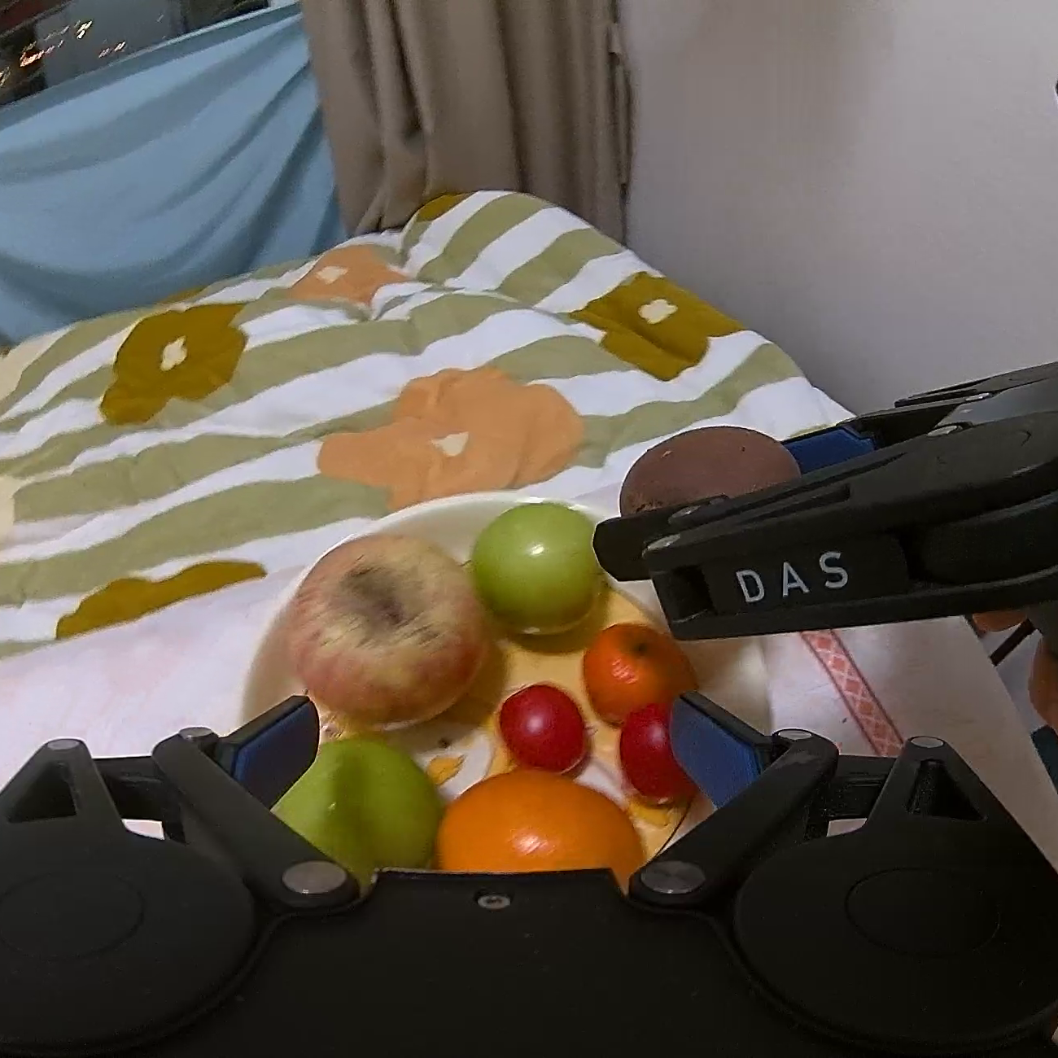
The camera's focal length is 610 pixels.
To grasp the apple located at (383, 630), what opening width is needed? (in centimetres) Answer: around 6.8 centimetres
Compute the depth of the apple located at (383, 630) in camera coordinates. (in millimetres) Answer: around 194 millimetres
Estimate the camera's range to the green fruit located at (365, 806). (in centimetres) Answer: around 16.4 centimetres
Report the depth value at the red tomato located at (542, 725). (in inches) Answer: around 8.1 inches
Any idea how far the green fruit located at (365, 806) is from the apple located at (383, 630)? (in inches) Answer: around 2.3 inches
